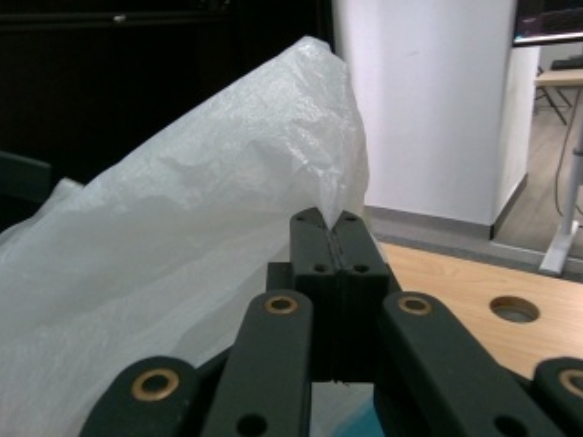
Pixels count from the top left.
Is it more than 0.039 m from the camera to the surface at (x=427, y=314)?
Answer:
Yes.
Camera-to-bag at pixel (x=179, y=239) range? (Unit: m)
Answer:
0.15
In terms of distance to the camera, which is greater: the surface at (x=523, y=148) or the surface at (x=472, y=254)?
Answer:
surface at (x=523, y=148)
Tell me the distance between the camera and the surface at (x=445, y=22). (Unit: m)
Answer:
1.56
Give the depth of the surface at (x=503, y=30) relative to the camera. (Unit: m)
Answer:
1.49
